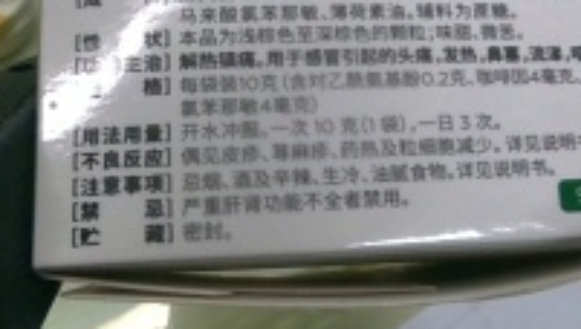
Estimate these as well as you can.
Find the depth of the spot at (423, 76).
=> 6.9 cm
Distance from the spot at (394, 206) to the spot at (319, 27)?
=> 2.1 cm
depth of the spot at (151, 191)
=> 6.5 cm
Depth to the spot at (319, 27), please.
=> 6.9 cm
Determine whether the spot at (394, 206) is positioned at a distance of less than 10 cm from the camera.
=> yes
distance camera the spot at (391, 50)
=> 6.9 cm
